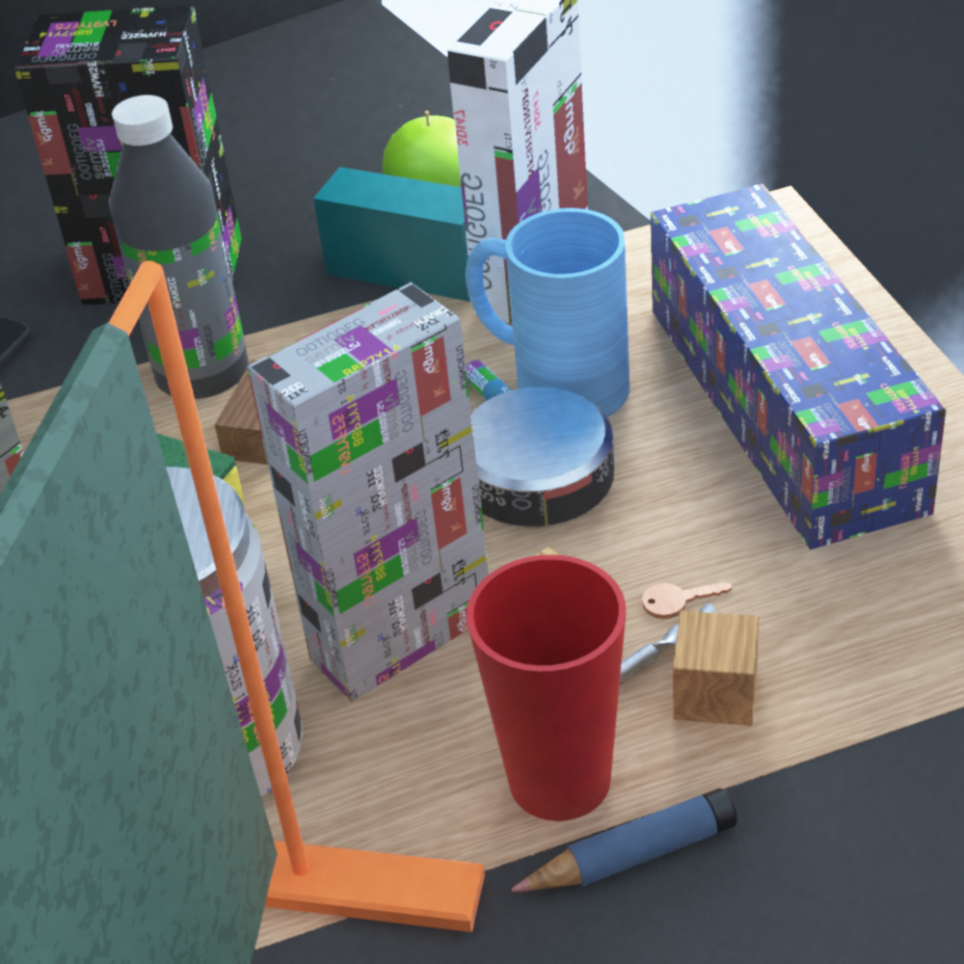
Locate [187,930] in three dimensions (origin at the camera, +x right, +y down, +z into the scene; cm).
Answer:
(-10.3, 15.7, 62.9)

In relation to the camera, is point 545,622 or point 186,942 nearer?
point 186,942

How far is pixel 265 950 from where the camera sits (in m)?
0.787

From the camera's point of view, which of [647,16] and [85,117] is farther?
[647,16]

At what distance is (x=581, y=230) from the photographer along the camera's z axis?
101.1 centimetres

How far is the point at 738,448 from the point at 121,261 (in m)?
0.408

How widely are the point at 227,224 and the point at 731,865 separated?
0.556 meters

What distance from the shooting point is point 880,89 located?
1240 mm

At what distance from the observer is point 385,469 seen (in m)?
0.815

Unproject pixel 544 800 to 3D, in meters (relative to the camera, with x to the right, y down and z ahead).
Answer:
(0.028, 0.144, 0.814)

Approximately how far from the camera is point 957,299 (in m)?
1.258

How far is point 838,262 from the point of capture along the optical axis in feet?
3.684

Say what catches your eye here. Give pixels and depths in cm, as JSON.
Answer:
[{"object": "cup", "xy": [551, 702], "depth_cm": 75.6}, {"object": "box", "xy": [518, 123], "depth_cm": 101.0}]

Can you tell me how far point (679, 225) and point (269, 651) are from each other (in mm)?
385

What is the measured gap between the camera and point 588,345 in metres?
0.991

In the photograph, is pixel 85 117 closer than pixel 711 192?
Yes

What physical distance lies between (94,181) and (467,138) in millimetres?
236

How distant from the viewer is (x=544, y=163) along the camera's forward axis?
105.7 cm
